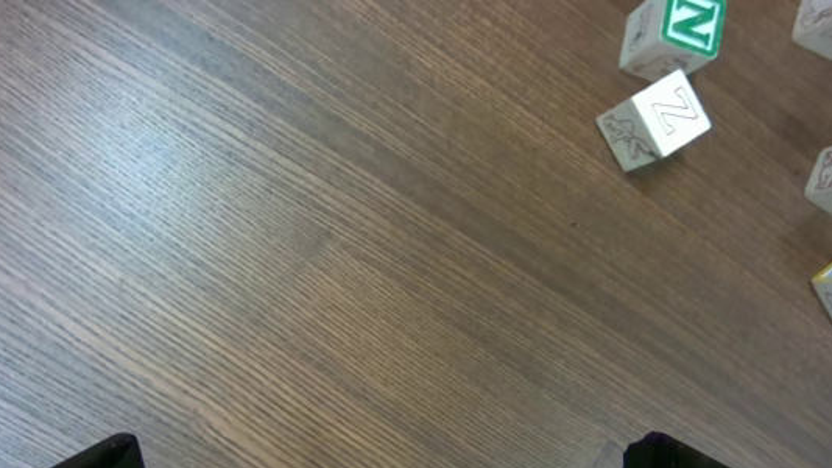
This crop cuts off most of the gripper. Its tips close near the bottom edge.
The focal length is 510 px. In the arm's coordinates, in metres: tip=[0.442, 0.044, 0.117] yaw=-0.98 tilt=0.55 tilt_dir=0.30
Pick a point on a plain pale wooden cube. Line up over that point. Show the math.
Plain pale wooden cube: at (658, 122)
Spot straight below the gripper: (340, 377)
Error right in the picture ≈ 0.136 m
Error up in the picture ≈ 0.115 m
Picture right, in the arm's axes = (cos(yaw), sin(yaw)) = (cos(-0.98), sin(-0.98)) = (0.557, -0.830)
Picture up, in the arm's axes = (-sin(yaw), cos(yaw)) = (0.830, 0.557)
Move = error right × picture right + error up × picture up = 0.136 × (0.557, -0.830) + 0.115 × (0.830, 0.557) = (0.171, -0.049) m
New position = tip + move = (0.442, 0.044) + (0.171, -0.049) = (0.613, -0.005) m
Length of the move = √(0.171² + (-0.049)²) = 0.178 m
Already lined up (within 0.02 m)? 0.178 ≥ 0.02, so no
